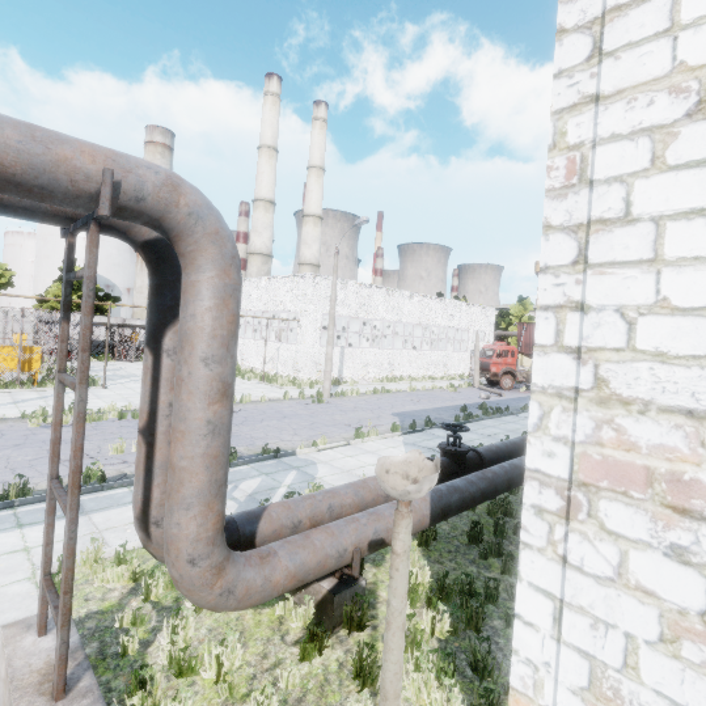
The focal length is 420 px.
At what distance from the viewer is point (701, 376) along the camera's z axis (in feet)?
6.70

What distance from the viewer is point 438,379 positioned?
38333 mm

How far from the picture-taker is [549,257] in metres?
2.62

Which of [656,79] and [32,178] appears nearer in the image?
[656,79]

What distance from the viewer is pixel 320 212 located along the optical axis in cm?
5325

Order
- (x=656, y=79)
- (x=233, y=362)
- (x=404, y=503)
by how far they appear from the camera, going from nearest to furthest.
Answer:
(x=404, y=503) < (x=656, y=79) < (x=233, y=362)

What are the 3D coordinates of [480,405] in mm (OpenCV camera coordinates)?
(7394, 2992, 23961)

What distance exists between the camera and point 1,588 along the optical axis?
6.39m

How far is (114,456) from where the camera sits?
486 inches

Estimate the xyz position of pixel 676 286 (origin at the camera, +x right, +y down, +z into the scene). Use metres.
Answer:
(1.73, -0.36, 2.12)

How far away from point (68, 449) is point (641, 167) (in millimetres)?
14659

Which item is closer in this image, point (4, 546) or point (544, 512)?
point (544, 512)

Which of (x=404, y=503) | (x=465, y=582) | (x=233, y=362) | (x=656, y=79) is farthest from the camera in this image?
(x=465, y=582)

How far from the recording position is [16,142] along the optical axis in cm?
312

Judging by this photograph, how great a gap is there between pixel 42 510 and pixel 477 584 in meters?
8.40

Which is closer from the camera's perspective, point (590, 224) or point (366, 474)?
point (590, 224)

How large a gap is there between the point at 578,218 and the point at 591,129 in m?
0.55

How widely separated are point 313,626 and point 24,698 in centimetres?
276

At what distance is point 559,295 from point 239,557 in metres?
4.34

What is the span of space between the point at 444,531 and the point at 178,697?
549 cm

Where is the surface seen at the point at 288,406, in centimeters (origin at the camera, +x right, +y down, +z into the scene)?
(-315, 265, 2142)

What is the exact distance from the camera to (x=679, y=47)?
210 cm

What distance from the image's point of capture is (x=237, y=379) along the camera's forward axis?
30.8 meters
